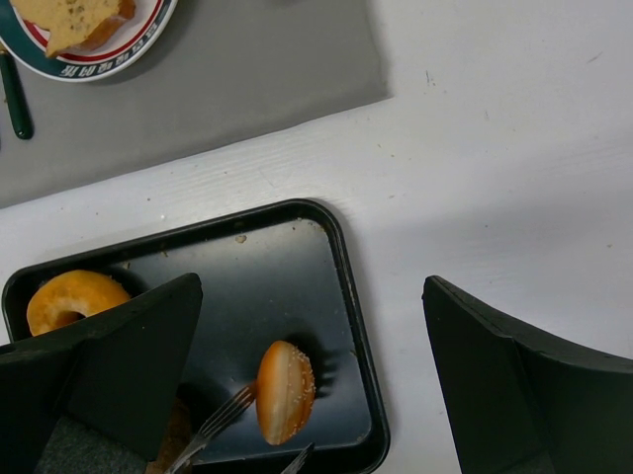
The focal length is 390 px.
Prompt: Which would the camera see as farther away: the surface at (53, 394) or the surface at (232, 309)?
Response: the surface at (232, 309)

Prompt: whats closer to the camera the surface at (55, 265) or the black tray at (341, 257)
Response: the black tray at (341, 257)

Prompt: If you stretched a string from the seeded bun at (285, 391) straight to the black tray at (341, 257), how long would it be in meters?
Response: 0.114 metres

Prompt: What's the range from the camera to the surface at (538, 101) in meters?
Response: 0.299 metres

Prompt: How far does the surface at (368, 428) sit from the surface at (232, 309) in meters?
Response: 0.160 metres

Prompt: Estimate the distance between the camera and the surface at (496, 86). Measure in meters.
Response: 0.304 metres

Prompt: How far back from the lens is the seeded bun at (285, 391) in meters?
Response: 0.302 metres

